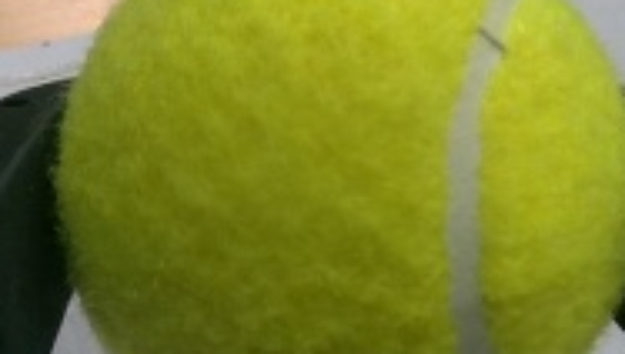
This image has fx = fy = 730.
Input: Tell me how far into the scene the spot at pixel (412, 215) sits, measured from the camera.
Output: 0.068 m
Input: Camera-to-spot at pixel (222, 178) range?
Output: 0.070 m
Input: What's the length of the vector from the spot at pixel (436, 335) to the spot at pixel (412, 215)?
Output: 0.012 m
Input: How far back from the lens is the spot at pixel (269, 262)?
Output: 0.070 m
Input: What's the depth to the spot at pixel (168, 38)?
Output: 0.074 m
Input: distance from camera to the spot at pixel (118, 155)?
Output: 0.076 m
Input: Let me know the depth of the spot at pixel (569, 158).
Output: 0.073 m
